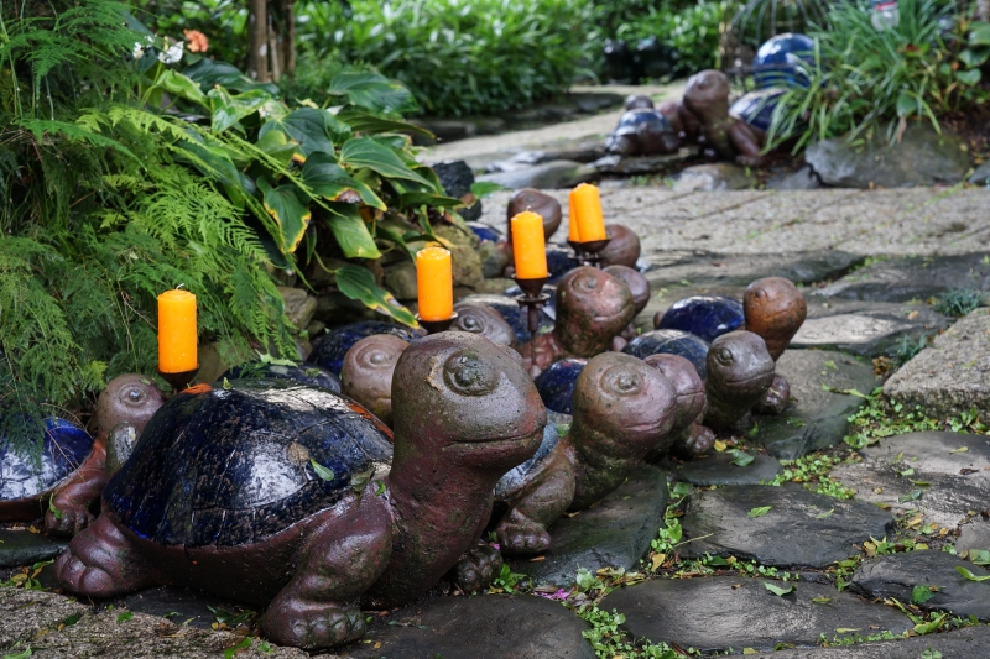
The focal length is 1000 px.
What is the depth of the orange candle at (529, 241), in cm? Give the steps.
Opposite edges: (525, 211), (532, 279)
Physical size ≈ 24.1 cm
Size in the image = √((532 − 525)² + (279 − 211)²) = 68 px
Distance = focal length × physical size / size in the image = 1000 × 24.1 / 68 = 354.4 cm
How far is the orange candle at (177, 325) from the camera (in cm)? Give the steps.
Opposite edges: (175, 288), (177, 373)
Physical size ≈ 24.8 cm
Size in the image = √((177 − 175)² + (373 − 288)²) = 85 px
Distance = focal length × physical size / size in the image = 1000 × 24.8 / 85 = 291.8 cm
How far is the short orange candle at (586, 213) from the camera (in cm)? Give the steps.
Opposite edges: (581, 183), (592, 242)
Physical size ≈ 23.6 cm
Size in the image = √((592 − 581)² + (242 − 183)²) = 60 px
Distance = focal length × physical size / size in the image = 1000 × 23.6 / 60 = 393.3 cm
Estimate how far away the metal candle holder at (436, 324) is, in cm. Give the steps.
Opposite edges: (418, 320), (456, 317)
Physical size ≈ 12.4 cm
Size in the image = √((456 − 418)² + (320 − 317)²) = 38 px
Distance = focal length × physical size / size in the image = 1000 × 12.4 / 38 = 326.3 cm
